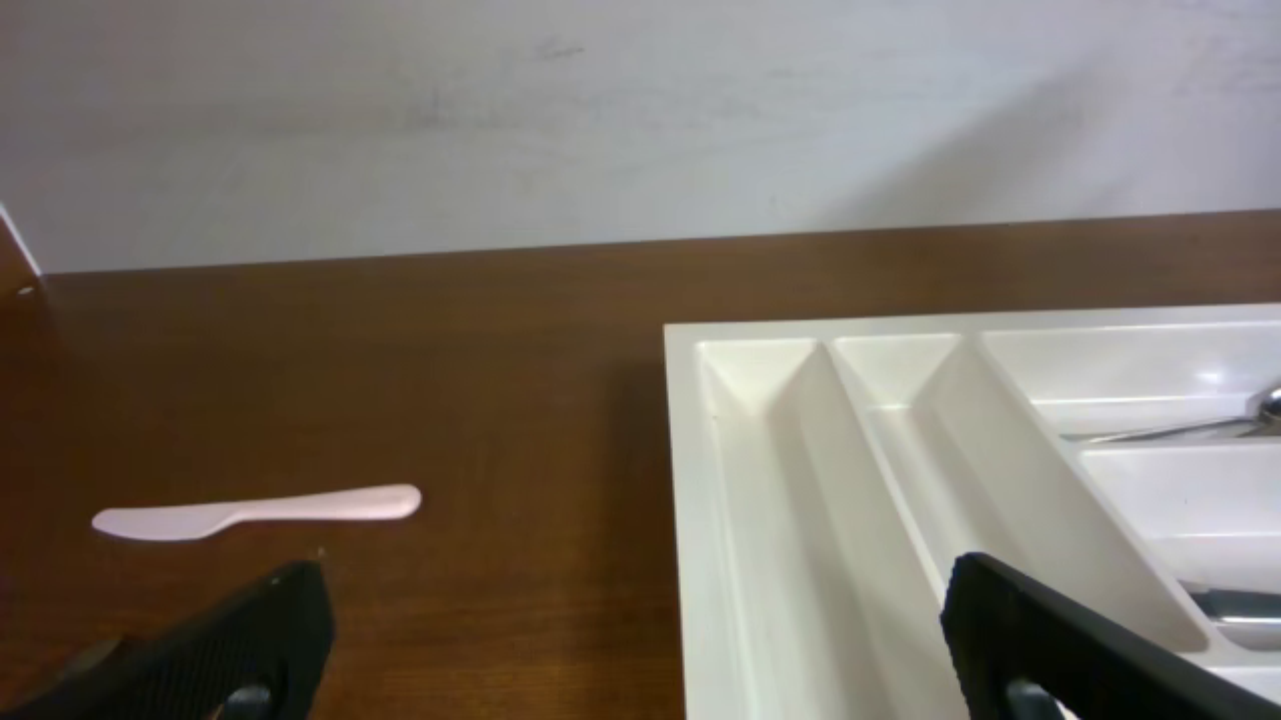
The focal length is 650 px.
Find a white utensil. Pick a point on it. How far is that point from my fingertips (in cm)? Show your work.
Where the fingertips would meet: at (637, 591), depth: about 9.5 cm
White utensil: at (389, 501), depth: about 34.0 cm
Forward = object depth - fingertip depth = 34.0 - 9.5 = 24.5 cm
Right of the fingertips: about -13.3 cm
Down from the fingertips: about 3.9 cm
Distance = sqrt(forward^2 + right^2 + down^2) = sqrt(24.5^2 + (-13.3)^2 + 3.9^2) = 28.1 cm
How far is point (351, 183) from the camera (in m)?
0.579
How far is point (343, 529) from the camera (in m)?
0.331
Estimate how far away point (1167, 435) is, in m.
0.365
